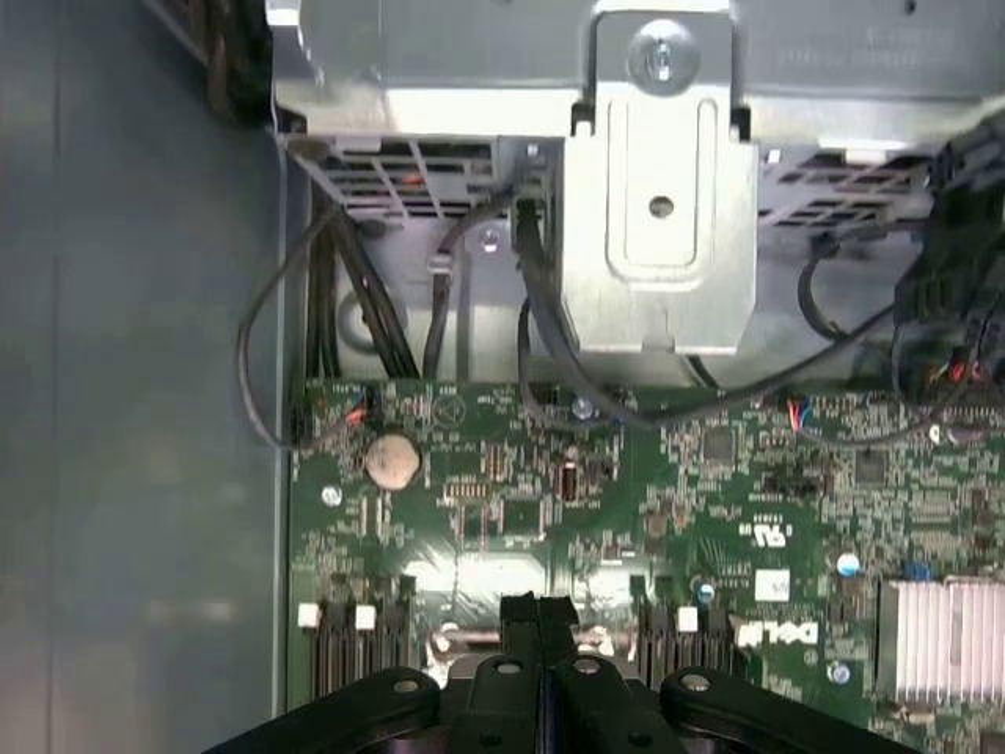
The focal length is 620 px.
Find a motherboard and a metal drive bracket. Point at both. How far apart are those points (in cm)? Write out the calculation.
Motherboard: at (825, 574), depth ≈ 23.8 cm
Metal drive bracket: at (657, 263), depth ≈ 15.4 cm
Offset in the image plane ≈ 13.5 cm
Depth offset = 23.8 − 15.4 = 8.4 cm
Distance = √(offset in the image plane² + depth offset²) = √(13.5² + 8.4²) = 15.9 cm
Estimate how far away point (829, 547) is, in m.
0.237
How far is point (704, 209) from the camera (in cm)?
15.4
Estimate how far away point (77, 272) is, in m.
0.126
